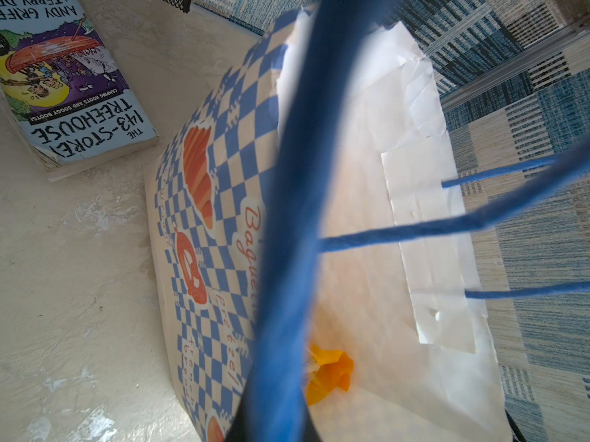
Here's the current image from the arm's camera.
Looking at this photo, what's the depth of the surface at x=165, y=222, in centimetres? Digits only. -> 22.3
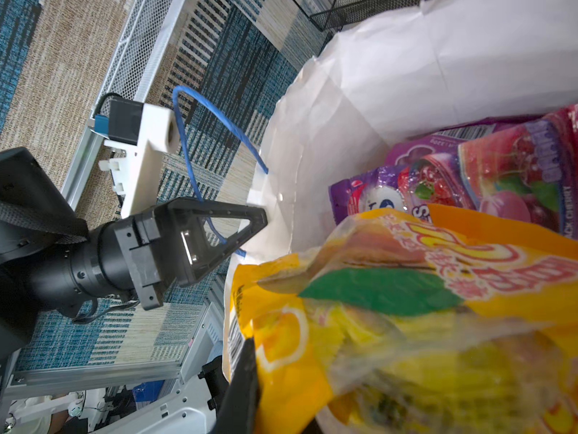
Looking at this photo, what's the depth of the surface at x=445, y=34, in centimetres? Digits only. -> 16.0
